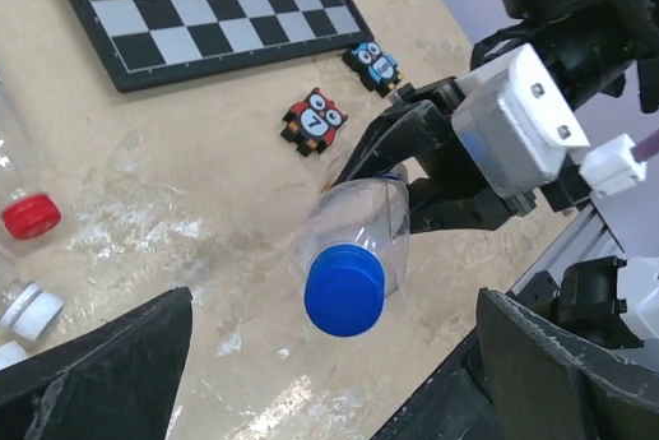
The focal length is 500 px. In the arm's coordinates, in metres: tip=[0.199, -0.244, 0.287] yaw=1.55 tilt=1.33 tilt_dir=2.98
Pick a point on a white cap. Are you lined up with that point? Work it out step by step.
White cap: pixel (36, 308)
Going straight down, the gripper lands at: (152, 389)
Error right in the picture ≈ -0.084 m
Error up in the picture ≈ 0.038 m
Picture right, in the arm's axes = (cos(yaw), sin(yaw)) = (cos(1.55), sin(1.55)) = (0.021, 1.000)
Picture up, in the arm's axes = (-sin(yaw), cos(yaw)) = (-1.000, 0.021)
Move = error right · picture right + error up · picture up = -0.084 · (0.021, 1.000) + 0.038 · (-1.000, 0.021) = (-0.040, -0.083) m
Goal = tip + move = (0.199, -0.244) + (-0.040, -0.083) = (0.159, -0.327) m
Distance to move = √((-0.040)² + (-0.083)²) = 0.092 m
Lined up (within 0.02 m)? 0.092 ≥ 0.02, so no
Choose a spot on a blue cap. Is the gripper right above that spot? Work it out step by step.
Blue cap: pixel (344, 293)
Going straight down, the gripper lands at: (152, 389)
Error right in the picture ≈ 0.019 m
Error up in the picture ≈ 0.010 m
Picture right, in the arm's axes = (cos(yaw), sin(yaw)) = (cos(1.55), sin(1.55)) = (0.021, 1.000)
Picture up, in the arm's axes = (-sin(yaw), cos(yaw)) = (-1.000, 0.021)
Move = error right · picture right + error up · picture up = 0.019 · (0.021, 1.000) + 0.010 · (-1.000, 0.021) = (-0.010, 0.019) m
Goal = tip + move = (0.199, -0.244) + (-0.010, 0.019) = (0.189, -0.225) m
Distance to move = √((-0.010)² + 0.019²) = 0.021 m
Lined up (within 0.02 m)? 0.021 ≥ 0.02, so no
